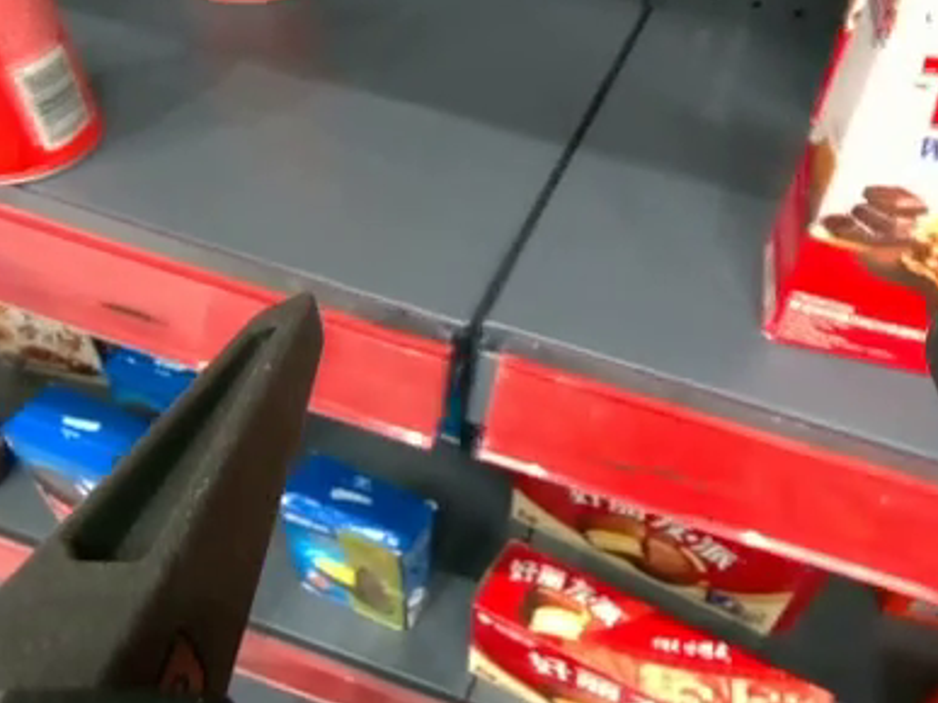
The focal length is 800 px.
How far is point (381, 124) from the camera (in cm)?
37.0
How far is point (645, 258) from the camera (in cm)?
32.6
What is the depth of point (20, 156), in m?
0.311
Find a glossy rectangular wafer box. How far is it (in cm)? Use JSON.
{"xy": [718, 575], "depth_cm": 62.0}
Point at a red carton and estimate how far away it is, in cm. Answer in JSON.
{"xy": [670, 696], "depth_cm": 50.6}
